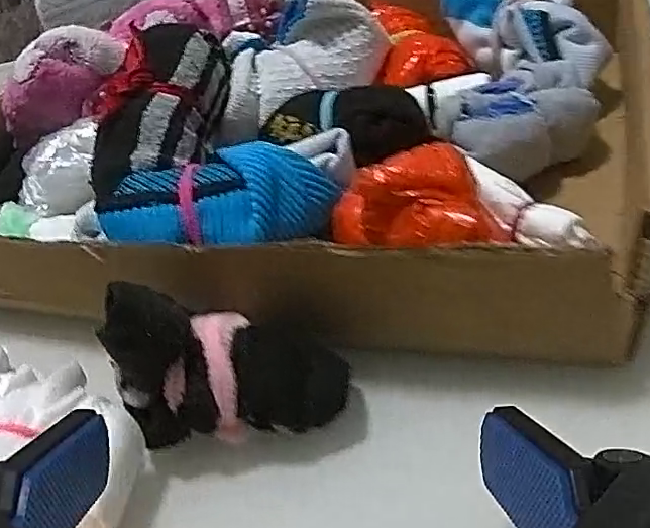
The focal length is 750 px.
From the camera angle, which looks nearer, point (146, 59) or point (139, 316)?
point (139, 316)

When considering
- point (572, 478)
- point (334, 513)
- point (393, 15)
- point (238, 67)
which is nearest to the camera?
point (572, 478)

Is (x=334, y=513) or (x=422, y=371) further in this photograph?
(x=422, y=371)

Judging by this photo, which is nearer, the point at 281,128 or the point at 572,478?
the point at 572,478

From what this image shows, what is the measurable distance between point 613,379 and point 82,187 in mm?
229

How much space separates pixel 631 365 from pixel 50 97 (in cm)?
27.7

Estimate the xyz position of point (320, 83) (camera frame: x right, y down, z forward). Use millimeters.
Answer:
(-2, -77, 317)

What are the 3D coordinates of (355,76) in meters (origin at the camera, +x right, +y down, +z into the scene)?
(0.014, -0.083, 0.326)

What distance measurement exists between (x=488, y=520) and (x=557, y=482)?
0.080 meters

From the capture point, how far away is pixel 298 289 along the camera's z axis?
0.210 meters

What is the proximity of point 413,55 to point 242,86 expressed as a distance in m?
0.078

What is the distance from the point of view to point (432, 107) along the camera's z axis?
0.307m

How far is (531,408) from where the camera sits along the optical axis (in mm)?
199

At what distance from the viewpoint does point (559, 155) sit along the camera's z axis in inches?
10.53

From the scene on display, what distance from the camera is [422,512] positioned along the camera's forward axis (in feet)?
0.595

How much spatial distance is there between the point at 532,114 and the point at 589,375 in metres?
0.100

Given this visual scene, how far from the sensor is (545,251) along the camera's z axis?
17.6 centimetres

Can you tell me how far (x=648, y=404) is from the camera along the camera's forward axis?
0.189 metres

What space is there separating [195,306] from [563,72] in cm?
16.8

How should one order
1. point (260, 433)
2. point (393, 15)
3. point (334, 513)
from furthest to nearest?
point (393, 15)
point (260, 433)
point (334, 513)

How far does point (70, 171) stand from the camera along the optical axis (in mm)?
314

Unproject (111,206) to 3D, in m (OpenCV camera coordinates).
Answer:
(-0.071, -0.019, 0.243)

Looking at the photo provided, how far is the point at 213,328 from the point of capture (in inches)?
7.87
